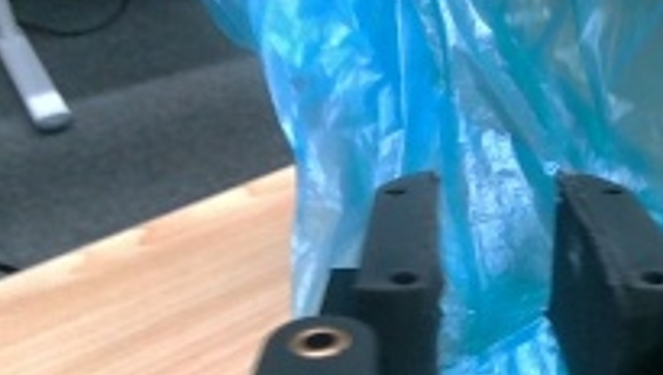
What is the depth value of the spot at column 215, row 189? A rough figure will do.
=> Somewhere near 1.4 m.
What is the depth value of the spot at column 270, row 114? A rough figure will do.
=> Somewhere near 1.6 m.
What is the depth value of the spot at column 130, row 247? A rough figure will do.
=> Somewhere near 0.4 m.
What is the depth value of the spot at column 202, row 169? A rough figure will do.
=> Somewhere near 1.4 m.
